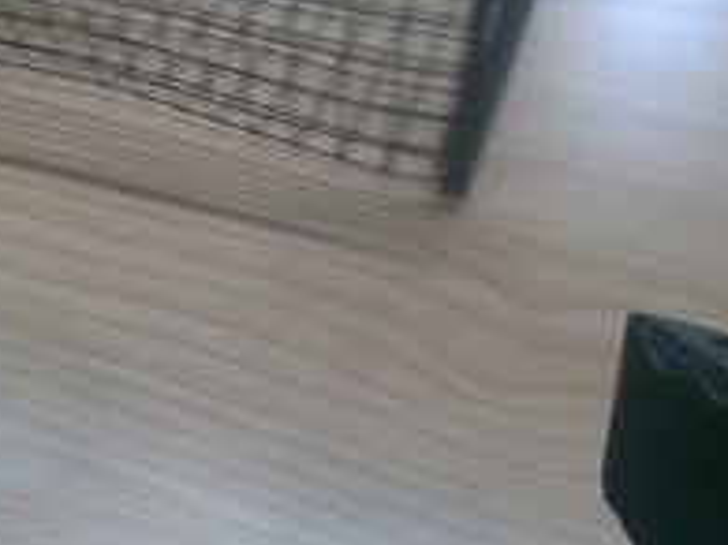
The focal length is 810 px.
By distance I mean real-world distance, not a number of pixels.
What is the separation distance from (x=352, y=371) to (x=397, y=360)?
1.1 cm

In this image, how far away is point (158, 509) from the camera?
158 mm

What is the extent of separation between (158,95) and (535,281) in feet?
0.409

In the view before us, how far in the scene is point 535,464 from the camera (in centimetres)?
17.3

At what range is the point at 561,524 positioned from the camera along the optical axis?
0.540 feet

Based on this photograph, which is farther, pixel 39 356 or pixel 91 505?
pixel 39 356

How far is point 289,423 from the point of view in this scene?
0.174m

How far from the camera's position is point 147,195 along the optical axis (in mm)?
217

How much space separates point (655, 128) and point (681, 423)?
0.573 ft

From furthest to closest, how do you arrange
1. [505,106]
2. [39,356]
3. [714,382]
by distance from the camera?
[505,106], [39,356], [714,382]

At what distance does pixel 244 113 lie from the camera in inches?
9.52

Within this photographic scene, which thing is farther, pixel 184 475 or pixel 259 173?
pixel 259 173

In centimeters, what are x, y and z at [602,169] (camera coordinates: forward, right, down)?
(23.4, 6.2, -2.7)

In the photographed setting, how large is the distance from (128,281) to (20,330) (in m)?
0.029

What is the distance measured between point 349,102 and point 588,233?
7.8cm

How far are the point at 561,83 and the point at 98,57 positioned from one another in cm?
14.5

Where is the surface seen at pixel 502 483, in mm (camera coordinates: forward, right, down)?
(169, 27, 43)

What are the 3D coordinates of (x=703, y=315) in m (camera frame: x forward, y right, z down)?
(0.202, 0.077, 0.010)

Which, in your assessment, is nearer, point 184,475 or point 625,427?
point 625,427

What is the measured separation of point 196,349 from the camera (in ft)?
0.607

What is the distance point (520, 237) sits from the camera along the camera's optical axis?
21.6 cm

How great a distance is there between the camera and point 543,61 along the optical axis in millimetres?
266

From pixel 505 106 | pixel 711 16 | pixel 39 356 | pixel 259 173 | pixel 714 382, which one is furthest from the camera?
pixel 711 16
